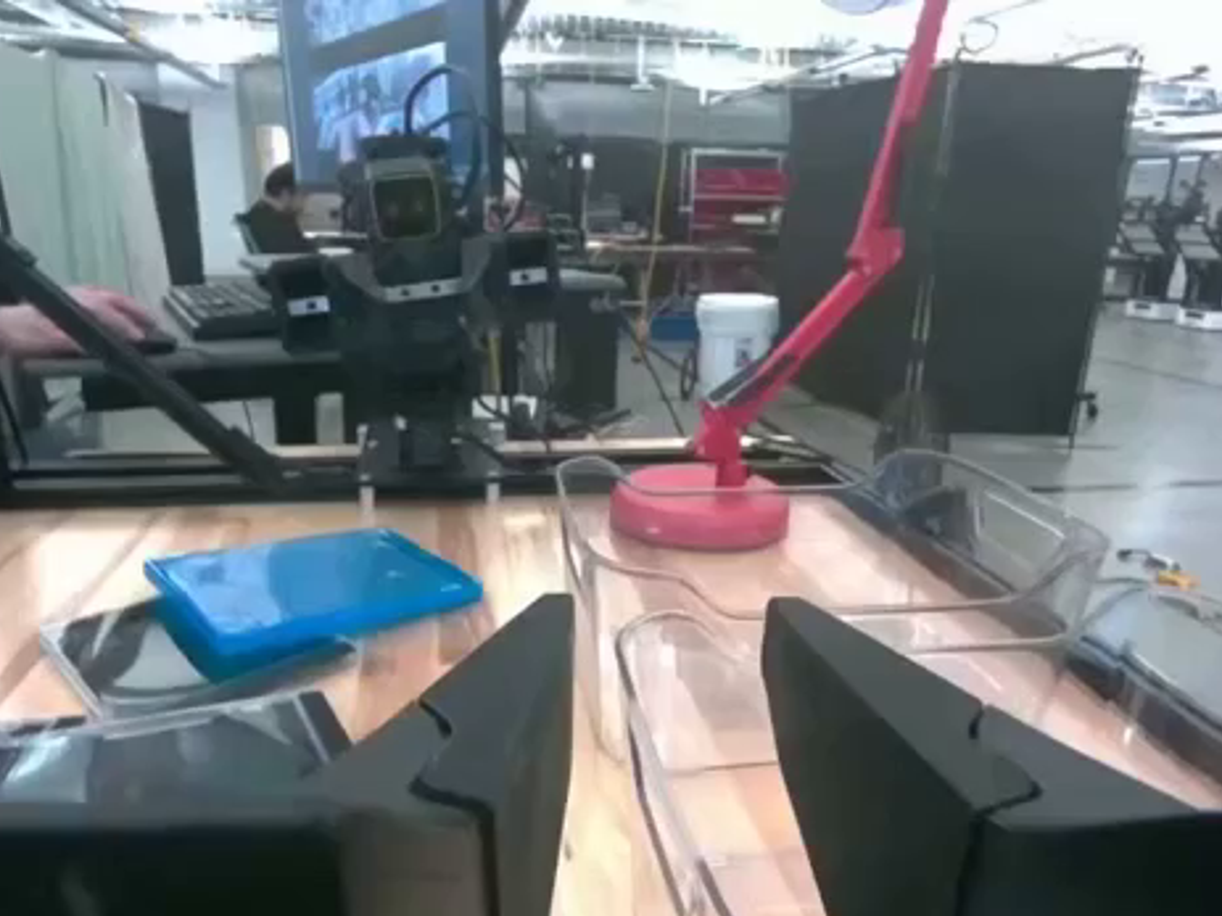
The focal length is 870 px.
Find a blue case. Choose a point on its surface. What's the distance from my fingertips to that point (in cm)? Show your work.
Where the fingertips would meet: pixel (677, 628), depth ≈ 10.9 cm
Blue case: pixel (286, 595), depth ≈ 50.6 cm
Ahead = object depth - fingertip depth = 50.6 - 10.9 = 39.7 cm
Right of the fingertips ≈ -19.1 cm
Down from the fingertips ≈ 4.9 cm
Total distance = √(ahead² + right² + down²) = √(39.7² + (-19.1)² + 4.9²) = 44.3 cm
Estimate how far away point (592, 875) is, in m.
0.330
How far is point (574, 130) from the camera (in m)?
4.261
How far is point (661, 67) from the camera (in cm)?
422.7
